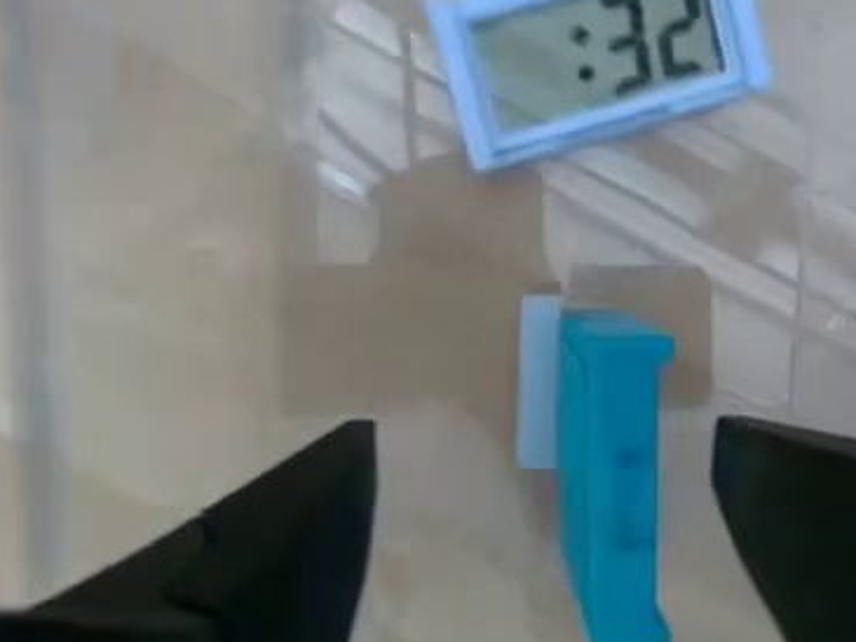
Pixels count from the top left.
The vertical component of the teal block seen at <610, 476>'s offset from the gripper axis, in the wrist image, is 0.8 in down.
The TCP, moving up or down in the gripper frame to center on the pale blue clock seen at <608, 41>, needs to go 2.2 in up.
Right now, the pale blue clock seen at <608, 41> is 3.5 in from the gripper tips.
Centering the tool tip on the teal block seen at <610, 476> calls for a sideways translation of 0.5 in right.
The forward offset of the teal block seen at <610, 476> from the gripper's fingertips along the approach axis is 1.1 in.
